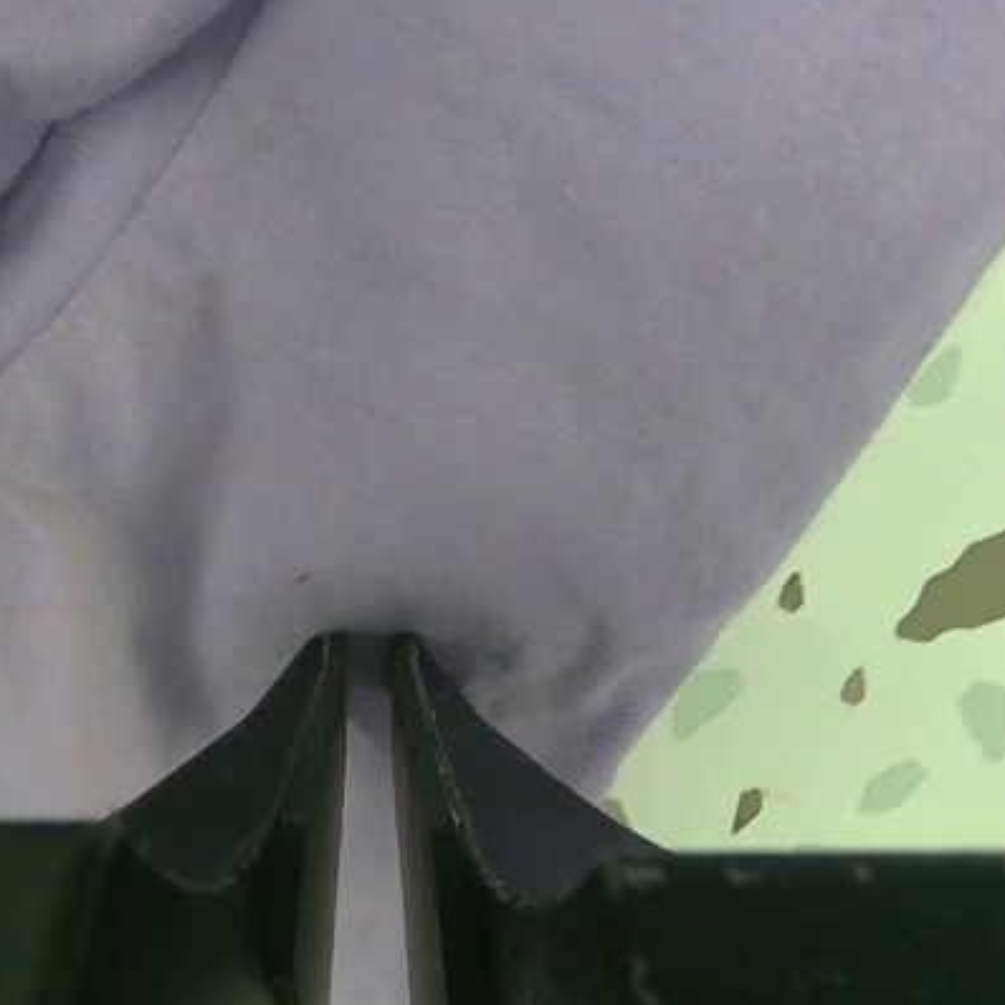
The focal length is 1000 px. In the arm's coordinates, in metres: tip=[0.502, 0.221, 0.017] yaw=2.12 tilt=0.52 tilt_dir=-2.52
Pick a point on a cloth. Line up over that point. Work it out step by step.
Cloth: at (77, 315)
Going straight down, the gripper lands at: (365, 659)
Error right in the image: about -0.036 m
Error up in the image: about 0.052 m
Image right, in the arm's axes = (cos(yaw), sin(yaw)) = (cos(2.12), sin(2.12)) = (-0.522, 0.853)
Image up, in the arm's axes = (-sin(yaw), cos(yaw)) = (-0.853, -0.522)
Move = error right * image right + error up * image up = -0.036 * (-0.522, 0.853) + 0.052 * (-0.853, -0.522) = (-0.026, -0.058) m
Target = tip + move = (0.502, 0.221) + (-0.026, -0.058) = (0.476, 0.163) m
Distance to move = sqrt((-0.026)^2 + (-0.058)^2) = 0.064 m
Lined up before the move (within 0.02 m)? 0.064 >= 0.02, so no
